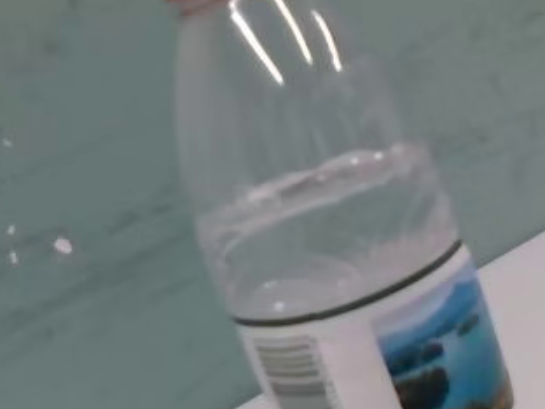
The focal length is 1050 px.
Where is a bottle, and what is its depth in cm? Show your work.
Position in the image: (341, 270)
Opposite edges: (228, 307), (453, 220)
Span in pixels = sqrt((453 - 228)**2 + (307 - 220)**2) = 241 px
Real span ~ 6.0 cm
Depth = focal length * real span / span in pixels = 1050 * 6.0 / 241 = 26.1 cm
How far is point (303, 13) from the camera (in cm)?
25.4
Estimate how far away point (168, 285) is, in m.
0.569
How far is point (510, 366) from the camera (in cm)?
51.1
